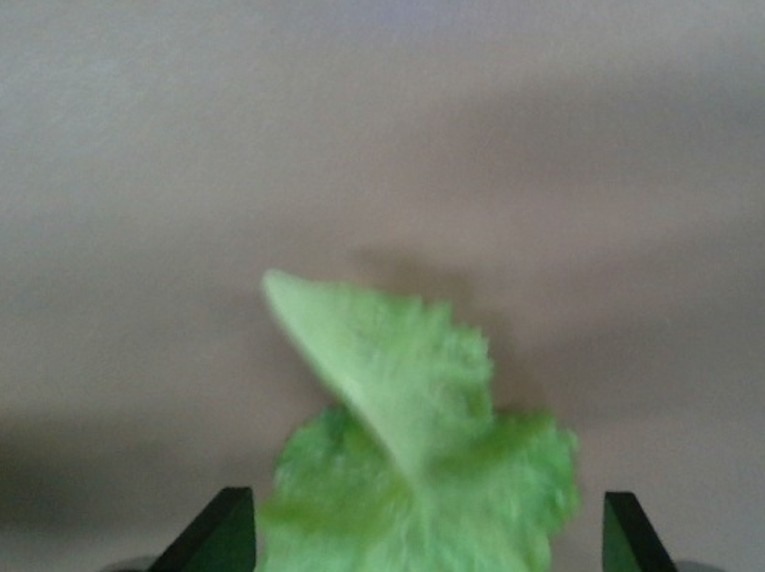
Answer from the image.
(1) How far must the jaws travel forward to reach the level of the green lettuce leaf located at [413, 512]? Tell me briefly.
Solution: Approx. 1 inch.
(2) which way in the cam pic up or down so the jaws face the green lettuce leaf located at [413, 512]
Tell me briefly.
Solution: It has to go down to point at the green lettuce leaf located at [413, 512].
